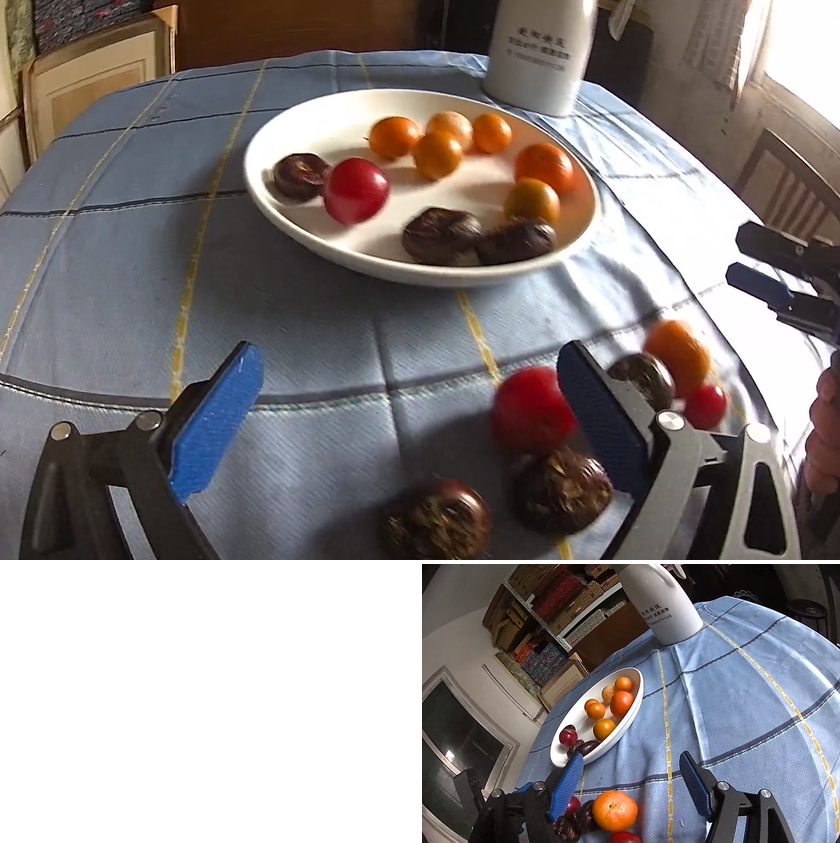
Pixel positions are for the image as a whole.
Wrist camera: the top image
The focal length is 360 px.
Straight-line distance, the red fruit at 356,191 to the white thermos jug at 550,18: 365 mm.
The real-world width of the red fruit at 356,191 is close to 40 mm.
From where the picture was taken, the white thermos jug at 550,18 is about 362 mm away.
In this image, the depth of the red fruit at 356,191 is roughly 200 mm.
